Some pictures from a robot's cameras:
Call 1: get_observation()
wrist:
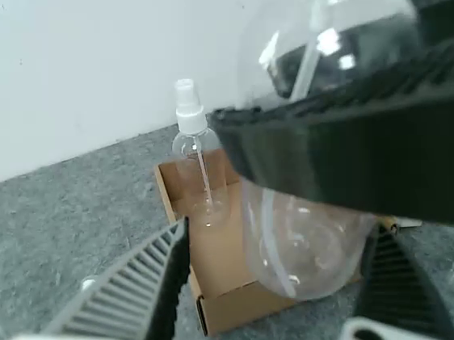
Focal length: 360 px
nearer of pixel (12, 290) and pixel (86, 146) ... Pixel (12, 290).
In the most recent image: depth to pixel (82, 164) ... 40.9 cm.
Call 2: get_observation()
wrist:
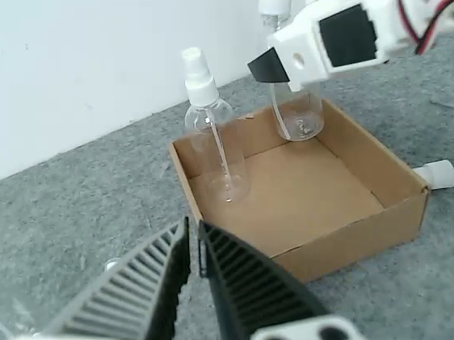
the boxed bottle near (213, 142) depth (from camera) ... 28.7 cm.
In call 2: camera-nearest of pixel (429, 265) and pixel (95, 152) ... Pixel (429, 265).
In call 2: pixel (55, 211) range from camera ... 36.9 cm.
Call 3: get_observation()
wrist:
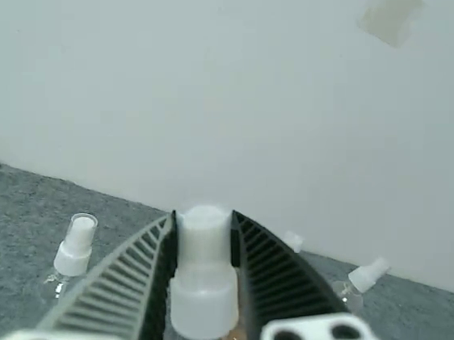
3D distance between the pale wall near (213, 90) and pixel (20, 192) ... 35.2 cm.
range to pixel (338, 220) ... 72.2 cm.
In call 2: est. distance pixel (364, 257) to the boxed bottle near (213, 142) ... 13.7 cm.
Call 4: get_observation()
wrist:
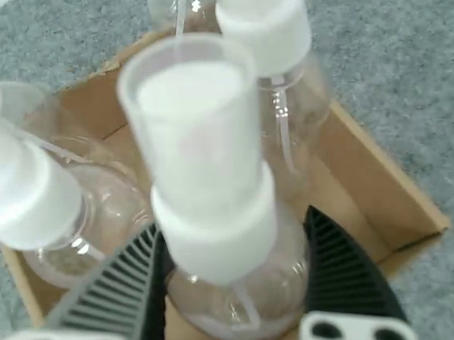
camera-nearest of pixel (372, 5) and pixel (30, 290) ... Pixel (30, 290).
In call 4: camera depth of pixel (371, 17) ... 25.9 cm.
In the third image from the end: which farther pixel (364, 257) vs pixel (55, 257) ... Pixel (55, 257).
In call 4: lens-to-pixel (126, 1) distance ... 30.2 cm.
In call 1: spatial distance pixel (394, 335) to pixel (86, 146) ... 46.0 cm.
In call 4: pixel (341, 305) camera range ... 8.4 cm.
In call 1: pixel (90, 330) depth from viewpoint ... 7.8 cm.
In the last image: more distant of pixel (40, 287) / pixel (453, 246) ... Pixel (453, 246).
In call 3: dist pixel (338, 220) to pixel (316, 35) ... 36.0 cm.
